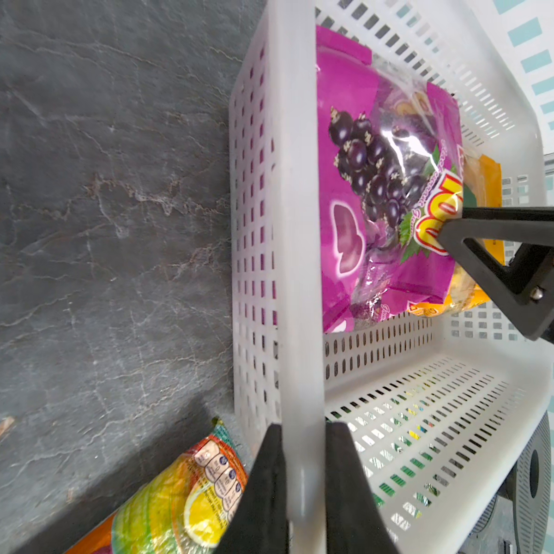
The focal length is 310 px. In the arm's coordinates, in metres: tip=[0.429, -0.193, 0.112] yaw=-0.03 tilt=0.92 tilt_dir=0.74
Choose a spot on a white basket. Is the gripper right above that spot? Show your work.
White basket: pixel (436, 389)
Where the gripper would land: (179, 386)
Offset right in the picture ≈ 0.207 m
Offset up in the picture ≈ -0.027 m
Picture right, in the arm's axes = (cos(yaw), sin(yaw)) = (cos(-0.03), sin(-0.03)) = (1.000, -0.030)
Picture up, in the arm's axes = (-sin(yaw), cos(yaw)) = (0.030, 1.000)
Move = offset right * picture right + offset up * picture up = 0.207 * (1.000, -0.030) + (-0.027) * (0.030, 1.000) = (0.206, -0.033) m
Goal = tip + move = (0.429, -0.193) + (0.206, -0.033) = (0.635, -0.226) m
Length of the move = sqrt(0.206^2 + (-0.033)^2) = 0.209 m
Lined up (within 0.02 m)? 0.209 >= 0.02, so no
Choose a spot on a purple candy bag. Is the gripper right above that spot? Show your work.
Purple candy bag: pixel (389, 139)
Where the gripper would land: (179, 386)
Offset right in the picture ≈ 0.069 m
Offset up in the picture ≈ 0.121 m
Picture right, in the arm's axes = (cos(yaw), sin(yaw)) = (cos(-0.03), sin(-0.03)) = (1.000, -0.030)
Picture up, in the arm's axes = (-sin(yaw), cos(yaw)) = (0.030, 1.000)
Move = offset right * picture right + offset up * picture up = 0.069 * (1.000, -0.030) + 0.121 * (0.030, 1.000) = (0.073, 0.119) m
Goal = tip + move = (0.429, -0.193) + (0.073, 0.119) = (0.502, -0.074) m
Length of the move = sqrt(0.073^2 + 0.119^2) = 0.140 m
Lined up (within 0.02 m)? 0.140 >= 0.02, so no
